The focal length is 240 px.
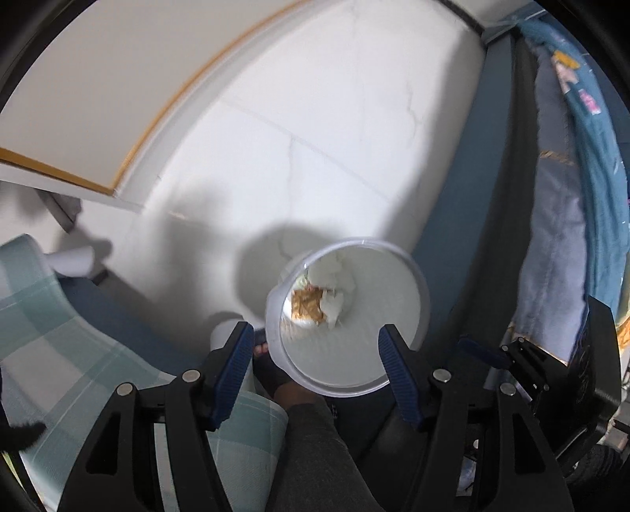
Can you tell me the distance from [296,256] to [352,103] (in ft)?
1.318

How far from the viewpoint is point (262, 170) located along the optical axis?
46.4cm

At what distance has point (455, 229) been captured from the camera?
1.336 ft

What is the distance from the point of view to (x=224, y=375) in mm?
77

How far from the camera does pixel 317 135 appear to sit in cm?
48.1

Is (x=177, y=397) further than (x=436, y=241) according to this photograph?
No

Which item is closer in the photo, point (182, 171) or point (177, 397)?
point (177, 397)

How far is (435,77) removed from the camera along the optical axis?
53.5cm

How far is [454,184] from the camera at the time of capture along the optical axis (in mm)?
486

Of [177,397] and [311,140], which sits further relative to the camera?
[311,140]

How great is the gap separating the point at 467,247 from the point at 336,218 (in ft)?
0.899

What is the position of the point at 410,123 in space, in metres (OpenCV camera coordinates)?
(0.260, -0.389, 0.530)

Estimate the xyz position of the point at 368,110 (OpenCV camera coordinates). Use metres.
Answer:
(0.136, -0.392, 0.500)

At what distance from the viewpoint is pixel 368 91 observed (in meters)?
0.494

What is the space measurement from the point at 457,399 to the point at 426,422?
0.041ft

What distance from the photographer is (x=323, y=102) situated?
47.3cm

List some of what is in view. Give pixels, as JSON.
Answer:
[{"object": "white round bin", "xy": [422, 299]}, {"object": "teal checked cloth", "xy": [79, 355]}]

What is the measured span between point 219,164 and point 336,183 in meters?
0.254
